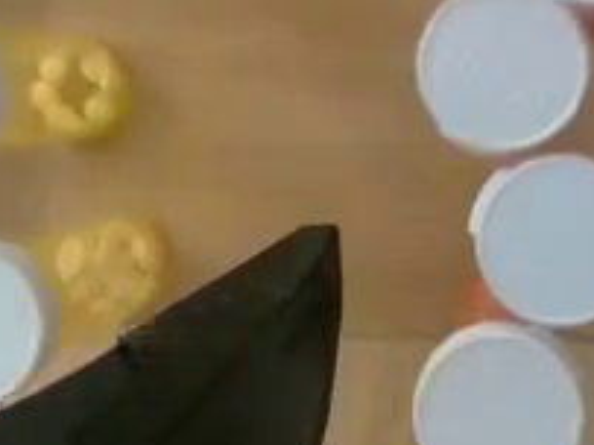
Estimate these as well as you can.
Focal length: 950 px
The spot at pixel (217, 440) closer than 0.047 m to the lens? No
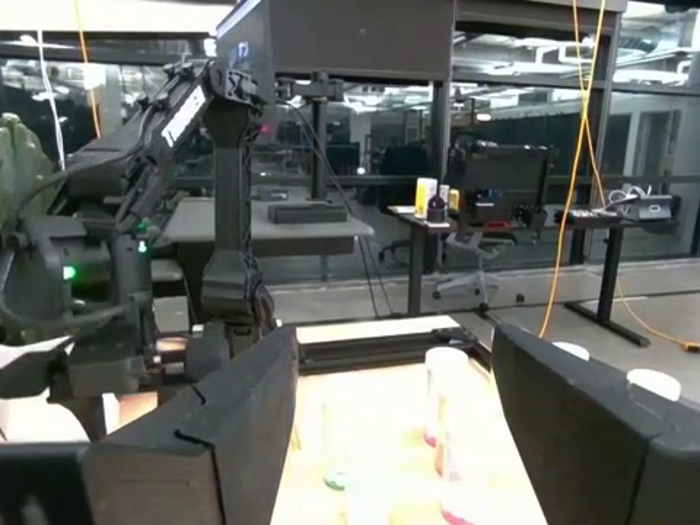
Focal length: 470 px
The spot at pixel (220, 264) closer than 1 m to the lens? Yes
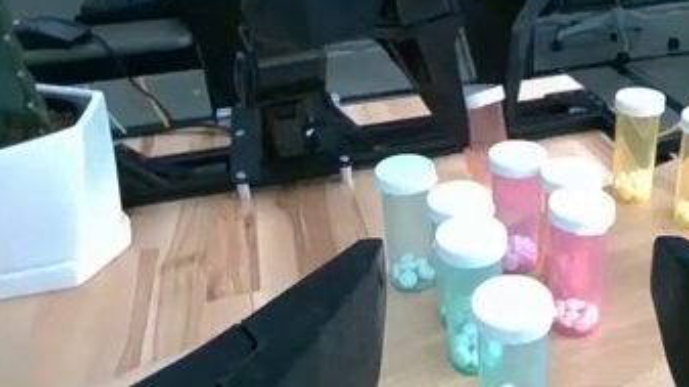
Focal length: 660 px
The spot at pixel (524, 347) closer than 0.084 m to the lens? No
